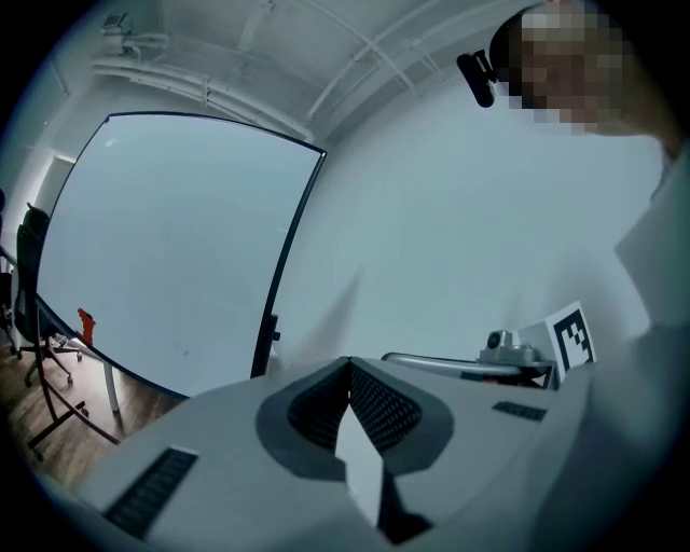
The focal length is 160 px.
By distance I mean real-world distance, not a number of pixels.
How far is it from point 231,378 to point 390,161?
131.8 cm

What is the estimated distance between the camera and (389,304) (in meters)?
0.640

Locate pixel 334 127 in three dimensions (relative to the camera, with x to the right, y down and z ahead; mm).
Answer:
(-147, -1921, 1673)

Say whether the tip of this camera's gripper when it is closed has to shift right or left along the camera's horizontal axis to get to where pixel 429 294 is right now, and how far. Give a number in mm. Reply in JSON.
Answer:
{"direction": "right", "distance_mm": 284}

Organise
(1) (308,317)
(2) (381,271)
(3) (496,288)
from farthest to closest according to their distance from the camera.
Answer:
1. (1) (308,317)
2. (2) (381,271)
3. (3) (496,288)

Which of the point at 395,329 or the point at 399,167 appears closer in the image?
the point at 395,329

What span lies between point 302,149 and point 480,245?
663 millimetres

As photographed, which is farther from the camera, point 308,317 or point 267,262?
point 308,317

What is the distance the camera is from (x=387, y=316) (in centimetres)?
62.8

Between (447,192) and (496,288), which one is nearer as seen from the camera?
(496,288)

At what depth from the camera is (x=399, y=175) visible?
2.667 ft

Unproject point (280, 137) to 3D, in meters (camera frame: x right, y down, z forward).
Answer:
(-0.215, -0.458, 0.420)

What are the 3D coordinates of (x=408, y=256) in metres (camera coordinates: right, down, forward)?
(0.255, -0.080, 0.641)

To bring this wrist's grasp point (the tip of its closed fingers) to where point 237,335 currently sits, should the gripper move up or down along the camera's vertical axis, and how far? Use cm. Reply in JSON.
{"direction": "down", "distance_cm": 10.6}

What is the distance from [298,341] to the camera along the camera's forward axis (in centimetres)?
108.0

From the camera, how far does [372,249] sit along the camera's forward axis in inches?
31.81

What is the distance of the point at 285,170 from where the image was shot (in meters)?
0.429

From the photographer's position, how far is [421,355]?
1.580ft

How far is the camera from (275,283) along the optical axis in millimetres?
414

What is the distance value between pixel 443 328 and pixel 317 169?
65.3cm

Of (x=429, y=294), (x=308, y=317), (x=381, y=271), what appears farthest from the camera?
(x=308, y=317)

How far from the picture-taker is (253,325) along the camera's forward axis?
386 mm

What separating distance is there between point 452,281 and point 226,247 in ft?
2.224

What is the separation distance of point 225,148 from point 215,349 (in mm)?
590

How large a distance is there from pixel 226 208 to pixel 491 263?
0.780 metres

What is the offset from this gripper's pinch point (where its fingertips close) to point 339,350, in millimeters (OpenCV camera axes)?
(-43, 322, 654)

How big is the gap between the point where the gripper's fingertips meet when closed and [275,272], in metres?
0.369
